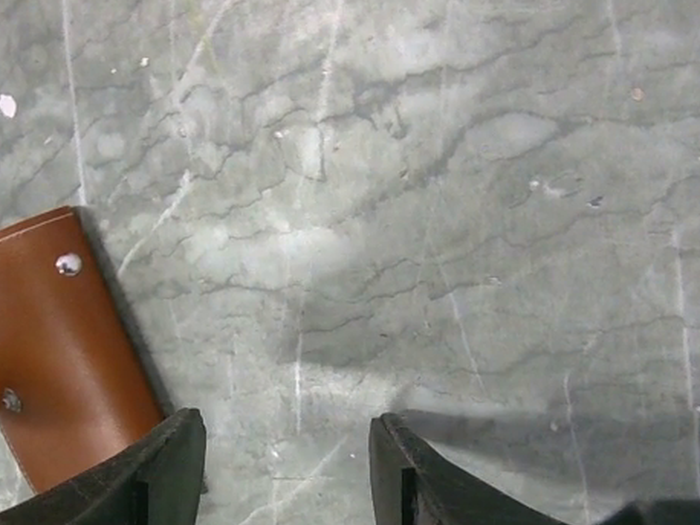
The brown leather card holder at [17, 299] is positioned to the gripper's left.
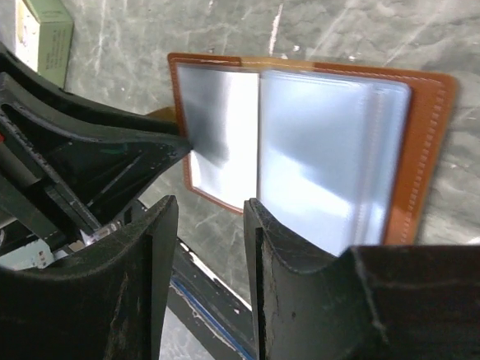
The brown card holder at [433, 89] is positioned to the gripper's right.
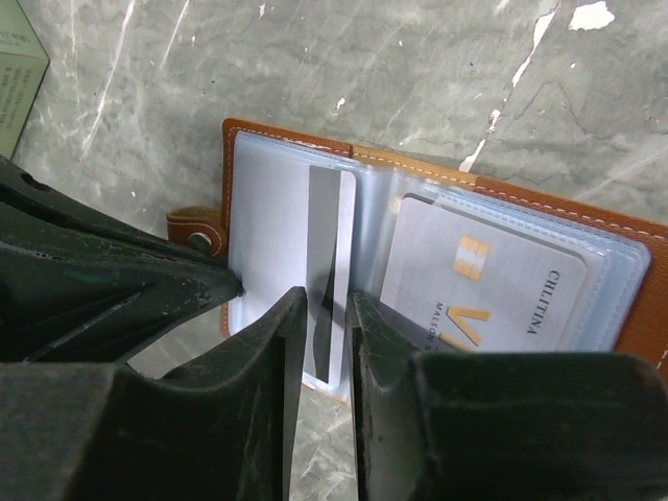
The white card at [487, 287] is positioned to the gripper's right.
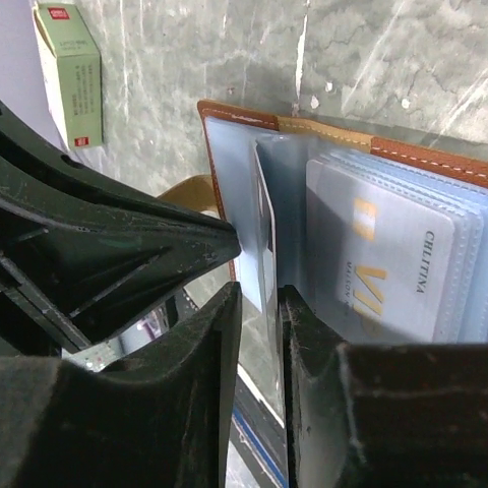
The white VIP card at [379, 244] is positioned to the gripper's right.
